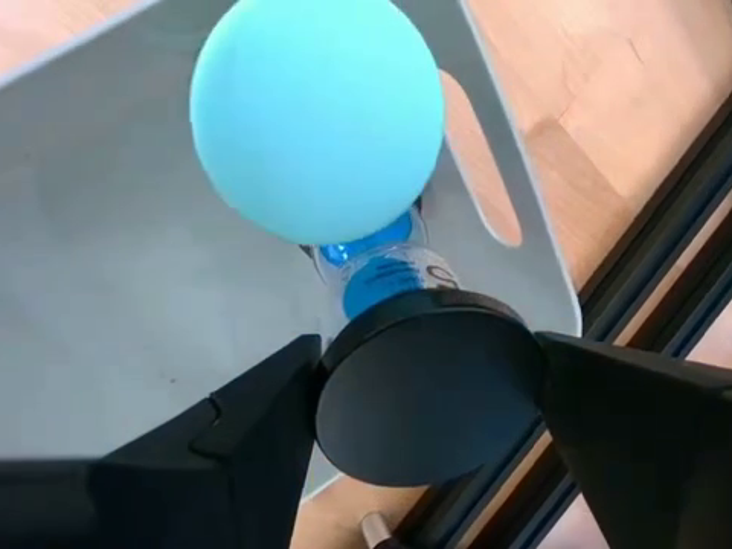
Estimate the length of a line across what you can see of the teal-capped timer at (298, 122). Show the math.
Real span ≈ 4.3 cm
Endpoints: (191, 122), (443, 122)
Span in the image = 443 − 191 = 252 px
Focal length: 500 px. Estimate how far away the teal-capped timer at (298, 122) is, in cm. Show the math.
Depth = focal length × real span / span in the image = 500 × 4.3 / 252 = 8.5 cm
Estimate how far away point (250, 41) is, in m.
0.07
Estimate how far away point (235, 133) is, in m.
0.08
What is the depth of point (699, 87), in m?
0.24
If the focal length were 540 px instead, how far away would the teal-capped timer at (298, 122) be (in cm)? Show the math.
Depth = focal length × real span / span in the image = 540 × 4.3 / 252 = 9.2 cm
